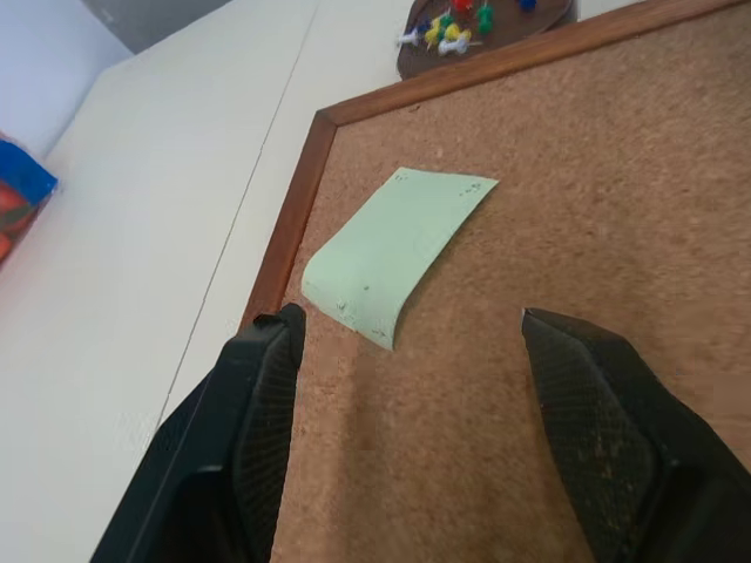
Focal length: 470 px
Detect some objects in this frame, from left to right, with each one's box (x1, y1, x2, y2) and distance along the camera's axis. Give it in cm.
blue and red package: [0, 140, 57, 262]; 44.1 cm
cork board: [273, 4, 751, 563]; 13.8 cm
light green paper: [302, 168, 498, 350]; 17.1 cm
colorful push pin: [398, 27, 419, 46]; 24.2 cm
colorful push pin: [438, 30, 472, 56]; 21.8 cm
colorful push pin: [444, 23, 461, 41]; 22.4 cm

